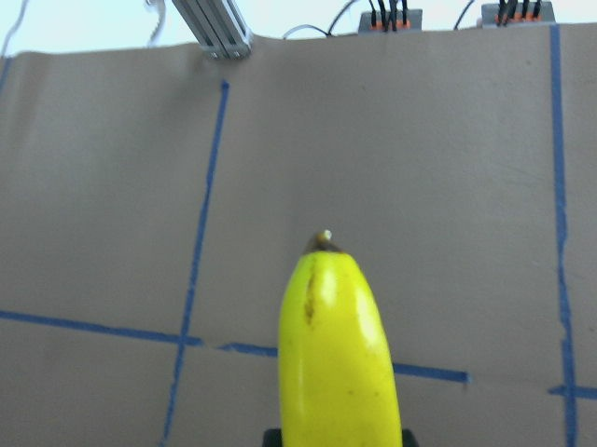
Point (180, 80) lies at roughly 62 cm from the camera.
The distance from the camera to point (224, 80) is 59 cm.
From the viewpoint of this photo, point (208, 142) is 59 cm away.
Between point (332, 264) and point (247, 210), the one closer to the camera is point (332, 264).
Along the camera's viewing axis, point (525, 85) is 52 cm out.
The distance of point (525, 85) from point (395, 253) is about 26 cm.
